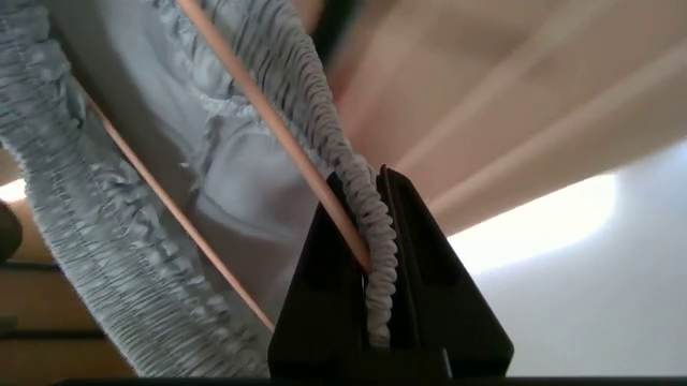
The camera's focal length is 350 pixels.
Now determine: the spot at pixel (344, 63) or the spot at pixel (34, 353), which is farther from the camera?
=> The spot at pixel (34, 353)
Now find how far the spot at pixel (344, 63) is from the spot at pixel (34, 353). Report lengths in cm.
=> 92.8 cm
